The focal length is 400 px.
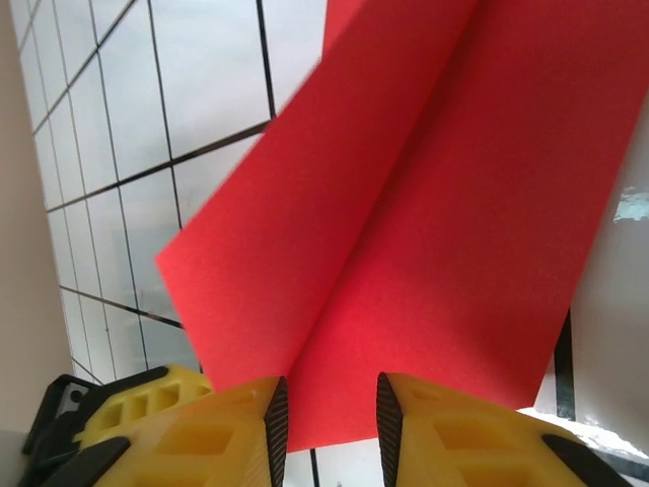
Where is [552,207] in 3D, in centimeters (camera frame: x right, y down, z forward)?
(5.1, -0.9, 8.9)

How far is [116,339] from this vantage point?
37.1cm

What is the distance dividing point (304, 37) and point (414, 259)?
0.089m

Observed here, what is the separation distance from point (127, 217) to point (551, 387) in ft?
0.966

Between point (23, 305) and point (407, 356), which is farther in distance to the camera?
point (23, 305)

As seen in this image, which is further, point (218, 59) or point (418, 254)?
point (218, 59)

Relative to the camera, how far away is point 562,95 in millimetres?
84

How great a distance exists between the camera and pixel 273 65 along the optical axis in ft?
0.507

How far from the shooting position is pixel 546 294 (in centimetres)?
9.3

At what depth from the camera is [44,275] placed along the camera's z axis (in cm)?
60.5

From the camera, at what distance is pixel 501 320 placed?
3.91 inches

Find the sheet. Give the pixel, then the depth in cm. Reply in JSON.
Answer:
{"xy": [427, 204], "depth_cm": 10.5}

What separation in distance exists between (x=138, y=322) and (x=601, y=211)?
0.319 metres

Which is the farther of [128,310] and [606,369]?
[128,310]

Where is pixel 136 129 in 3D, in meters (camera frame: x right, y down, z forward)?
(-0.124, -0.078, 0.263)

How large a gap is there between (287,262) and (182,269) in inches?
1.10

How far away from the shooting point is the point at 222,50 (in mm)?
178

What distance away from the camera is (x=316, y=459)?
171 millimetres
